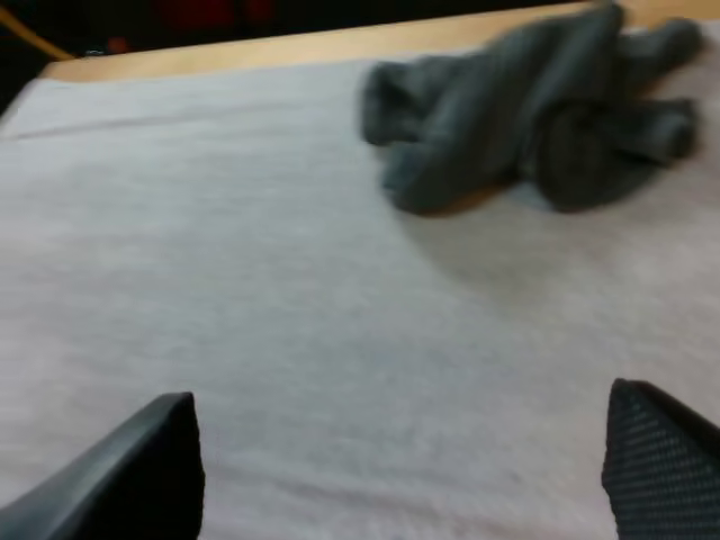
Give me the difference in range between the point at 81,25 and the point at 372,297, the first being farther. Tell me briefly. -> The point at 81,25 is farther from the camera than the point at 372,297 by 31.9 in.
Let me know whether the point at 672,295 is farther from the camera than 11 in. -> Yep.
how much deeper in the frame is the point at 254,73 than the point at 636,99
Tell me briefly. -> The range offset of the point at 254,73 beyond the point at 636,99 is 9.2 in.
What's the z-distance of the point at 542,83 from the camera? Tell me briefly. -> The depth of the point at 542,83 is 20.1 in.
